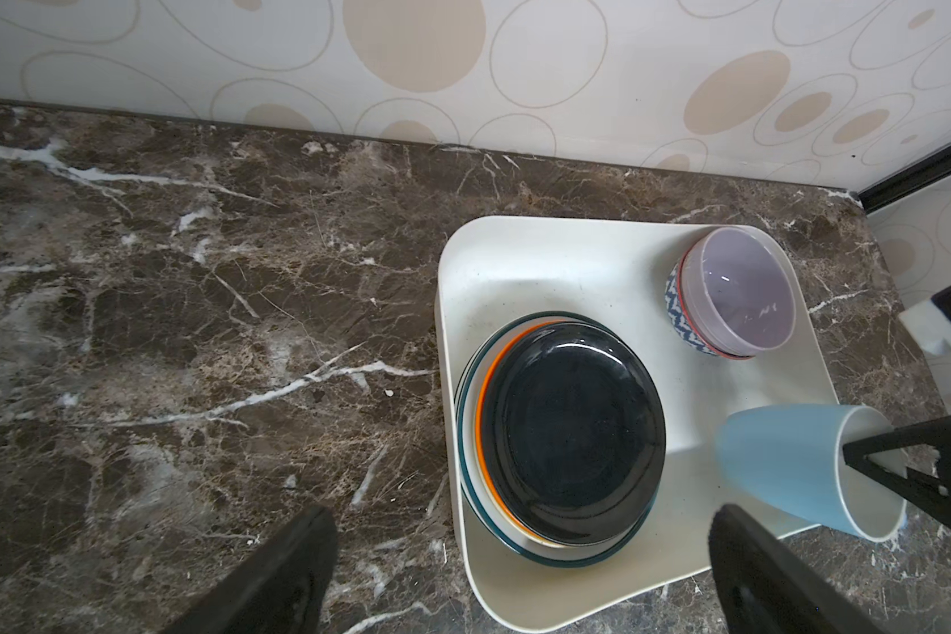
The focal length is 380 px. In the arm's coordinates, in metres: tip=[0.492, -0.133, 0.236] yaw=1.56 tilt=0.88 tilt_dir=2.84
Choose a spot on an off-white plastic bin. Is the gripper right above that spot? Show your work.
Off-white plastic bin: at (517, 265)
Where the gripper would land: (422, 489)
Gap right in the image ≈ 0.070 m
Gap up in the image ≈ 0.179 m
Image right, in the arm's axes = (cos(yaw), sin(yaw)) = (cos(1.56), sin(1.56)) = (0.011, 1.000)
Image up, in the arm's axes = (-sin(yaw), cos(yaw)) = (-1.000, 0.011)
Move = gap right * image right + gap up * image up = 0.070 * (0.011, 1.000) + 0.179 * (-1.000, 0.011) = (-0.178, 0.072) m
New position = tip + move = (0.492, -0.133) + (-0.178, 0.072) = (0.314, -0.061) m
Length of the move = sqrt((-0.178)^2 + 0.072^2) = 0.192 m
Lined up (within 0.02 m)? 0.192 >= 0.02, so no
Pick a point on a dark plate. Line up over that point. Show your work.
Dark plate: at (574, 435)
Where the gripper would land: (422, 489)
Gap right in the image ≈ 0.108 m
Gap up in the image ≈ 0.035 m
Image right, in the arm's axes = (cos(yaw), sin(yaw)) = (cos(1.56), sin(1.56)) = (0.011, 1.000)
Image up, in the arm's axes = (-sin(yaw), cos(yaw)) = (-1.000, 0.011)
Move = gap right * image right + gap up * image up = 0.108 * (0.011, 1.000) + 0.035 * (-1.000, 0.011) = (-0.034, 0.108) m
New position = tip + move = (0.492, -0.133) + (-0.034, 0.108) = (0.458, -0.025) m
Length of the move = sqrt((-0.034)^2 + 0.108^2) = 0.113 m
Already lined up (within 0.02 m)? 0.113 >= 0.02, so no
